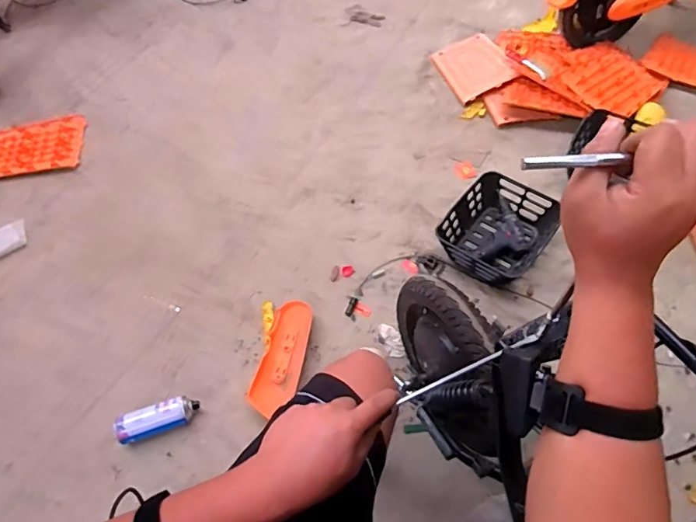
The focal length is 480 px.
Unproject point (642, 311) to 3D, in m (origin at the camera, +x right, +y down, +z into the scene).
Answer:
(0.218, 0.038, 0.344)

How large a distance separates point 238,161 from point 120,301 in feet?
2.280

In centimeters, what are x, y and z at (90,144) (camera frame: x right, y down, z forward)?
(-99.2, -44.9, 189.7)

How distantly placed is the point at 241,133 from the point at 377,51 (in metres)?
0.819

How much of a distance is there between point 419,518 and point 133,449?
0.692 meters

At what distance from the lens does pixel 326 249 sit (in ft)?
5.013

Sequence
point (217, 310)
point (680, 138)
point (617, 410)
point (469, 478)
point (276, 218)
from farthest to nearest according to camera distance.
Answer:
point (276, 218)
point (217, 310)
point (469, 478)
point (617, 410)
point (680, 138)

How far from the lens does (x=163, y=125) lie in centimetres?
197.0

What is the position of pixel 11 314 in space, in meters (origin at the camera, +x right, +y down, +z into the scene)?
(-0.953, 0.153, 1.405)

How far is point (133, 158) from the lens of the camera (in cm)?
185.3

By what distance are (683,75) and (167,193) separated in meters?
2.156

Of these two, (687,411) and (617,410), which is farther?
(687,411)

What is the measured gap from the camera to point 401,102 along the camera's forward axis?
6.546 ft

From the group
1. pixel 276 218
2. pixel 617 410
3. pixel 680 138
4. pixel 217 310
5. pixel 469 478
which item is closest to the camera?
pixel 680 138

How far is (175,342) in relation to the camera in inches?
53.17

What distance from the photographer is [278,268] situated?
4.890 feet

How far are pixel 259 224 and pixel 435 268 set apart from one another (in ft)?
2.023

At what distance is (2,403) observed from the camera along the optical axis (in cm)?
123.7

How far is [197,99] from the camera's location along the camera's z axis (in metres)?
2.044

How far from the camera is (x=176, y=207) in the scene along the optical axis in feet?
5.545

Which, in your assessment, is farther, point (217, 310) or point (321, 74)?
point (321, 74)

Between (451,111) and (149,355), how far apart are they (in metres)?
1.427

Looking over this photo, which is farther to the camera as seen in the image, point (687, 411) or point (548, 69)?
point (548, 69)
